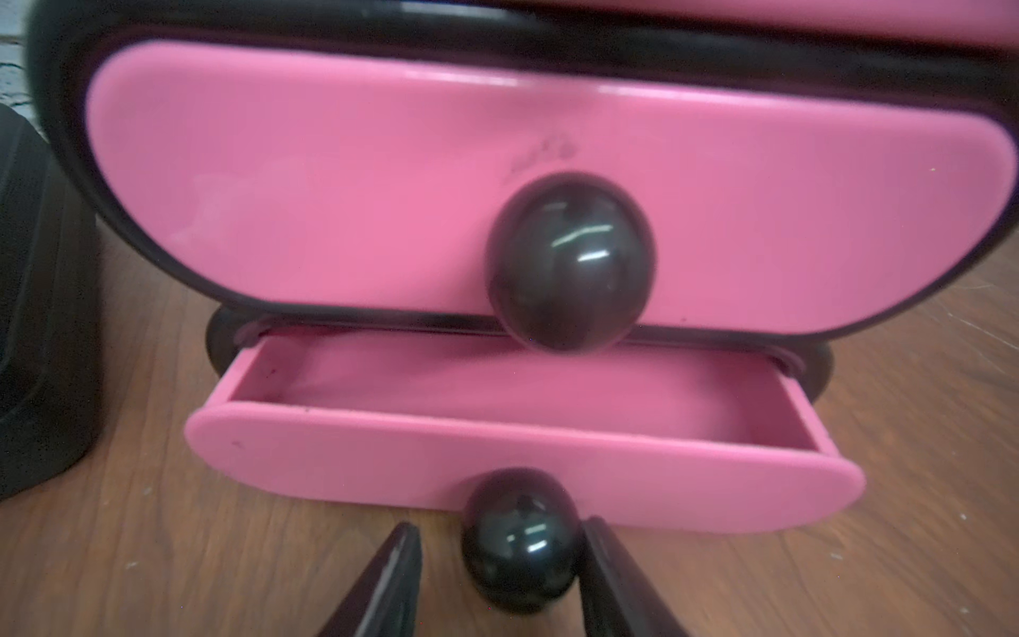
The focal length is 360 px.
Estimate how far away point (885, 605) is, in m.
0.11
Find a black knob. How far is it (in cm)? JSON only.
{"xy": [571, 246], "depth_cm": 6.2}
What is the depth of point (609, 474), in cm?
9.8
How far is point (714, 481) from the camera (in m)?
0.10
